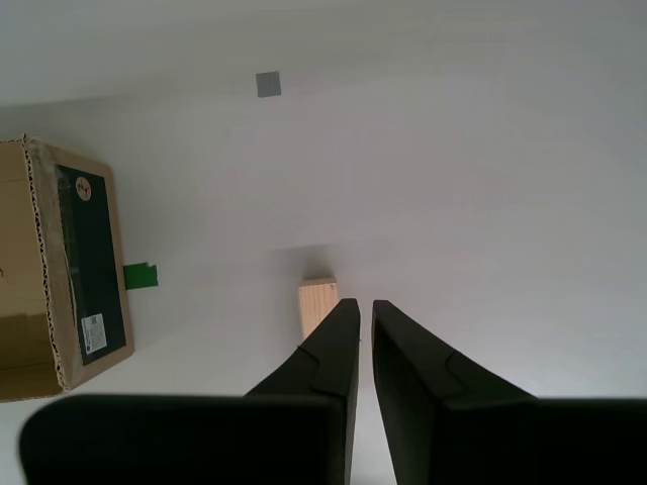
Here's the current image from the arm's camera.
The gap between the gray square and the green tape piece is 8.1 inches.
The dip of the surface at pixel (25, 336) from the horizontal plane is 3 degrees.
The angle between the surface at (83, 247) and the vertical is 2 degrees.
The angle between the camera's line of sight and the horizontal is 89 degrees.
